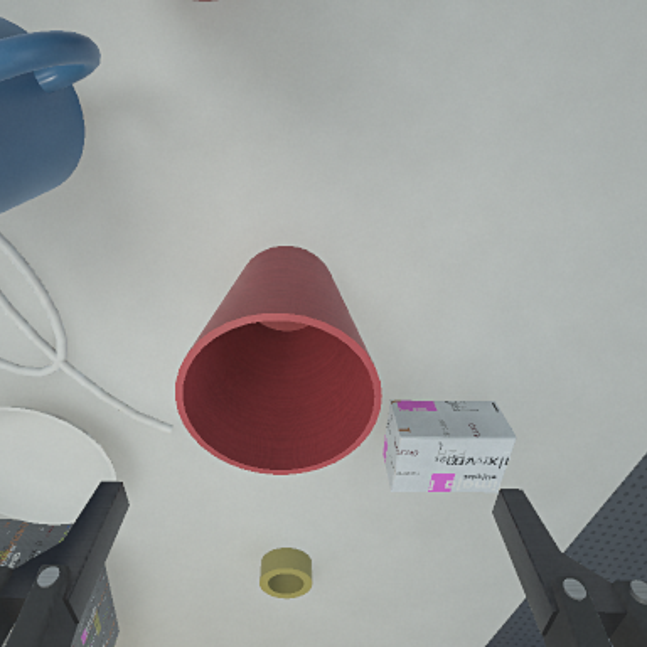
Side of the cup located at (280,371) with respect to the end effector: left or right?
Confirmed: left.
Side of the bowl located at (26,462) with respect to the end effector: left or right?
Confirmed: left.
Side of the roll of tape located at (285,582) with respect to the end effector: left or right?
Confirmed: left.
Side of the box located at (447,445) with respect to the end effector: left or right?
Confirmed: right.
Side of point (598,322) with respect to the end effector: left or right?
Confirmed: right.
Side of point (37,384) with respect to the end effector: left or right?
Confirmed: left.
